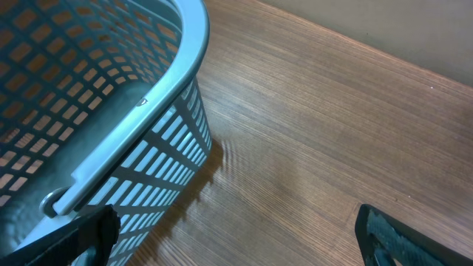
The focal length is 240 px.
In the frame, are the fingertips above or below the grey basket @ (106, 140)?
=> below
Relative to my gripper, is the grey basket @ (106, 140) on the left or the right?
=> left
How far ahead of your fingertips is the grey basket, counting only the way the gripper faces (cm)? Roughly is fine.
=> approx. 6 cm
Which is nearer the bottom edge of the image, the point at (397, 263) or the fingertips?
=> the point at (397, 263)
